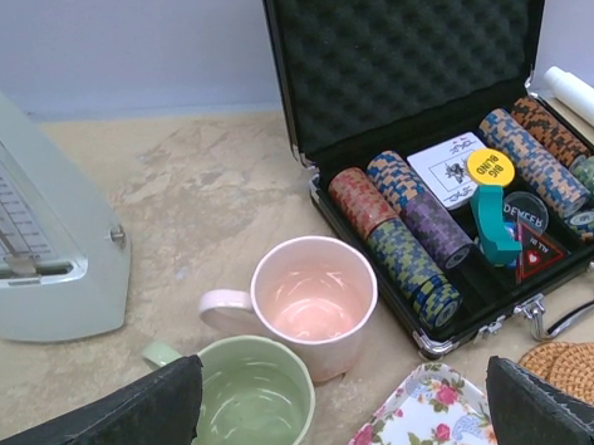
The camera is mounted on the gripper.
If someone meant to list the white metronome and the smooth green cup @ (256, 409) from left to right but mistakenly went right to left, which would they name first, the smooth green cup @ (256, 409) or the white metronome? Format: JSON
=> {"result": "the smooth green cup"}
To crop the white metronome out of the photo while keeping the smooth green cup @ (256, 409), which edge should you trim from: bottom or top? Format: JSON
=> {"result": "top"}
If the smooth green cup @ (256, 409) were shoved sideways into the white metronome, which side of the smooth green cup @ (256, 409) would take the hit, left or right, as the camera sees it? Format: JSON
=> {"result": "left"}
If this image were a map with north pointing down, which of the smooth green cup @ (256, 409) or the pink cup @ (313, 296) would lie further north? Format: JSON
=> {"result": "the smooth green cup"}
